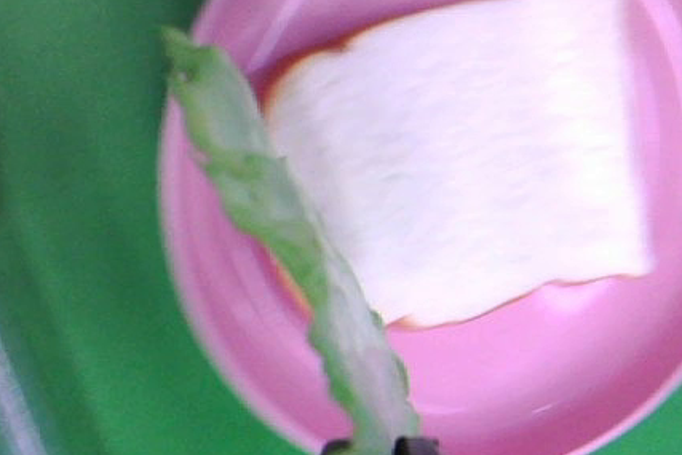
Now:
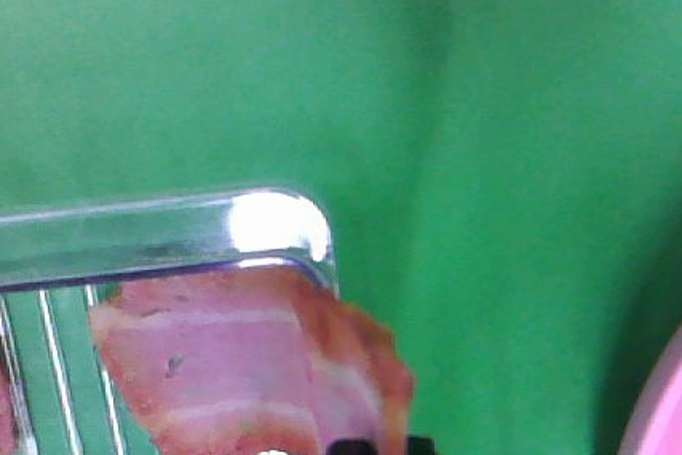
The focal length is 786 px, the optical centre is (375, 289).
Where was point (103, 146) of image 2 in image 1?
out of view
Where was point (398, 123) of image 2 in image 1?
out of view
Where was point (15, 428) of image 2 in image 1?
out of view
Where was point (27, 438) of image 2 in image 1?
out of view
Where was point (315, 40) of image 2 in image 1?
out of view
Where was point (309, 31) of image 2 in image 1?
out of view
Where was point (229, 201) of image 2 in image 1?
out of view
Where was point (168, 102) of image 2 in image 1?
out of view
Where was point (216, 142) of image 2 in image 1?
out of view
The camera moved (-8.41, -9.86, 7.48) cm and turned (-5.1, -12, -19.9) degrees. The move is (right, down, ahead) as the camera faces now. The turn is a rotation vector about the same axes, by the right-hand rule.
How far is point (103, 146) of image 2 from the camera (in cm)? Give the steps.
In image 1: out of view, so can't triangulate
Depth ≈ 18.7 cm
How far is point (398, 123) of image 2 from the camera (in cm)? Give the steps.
In image 1: out of view, so can't triangulate
Depth ≈ 18.7 cm
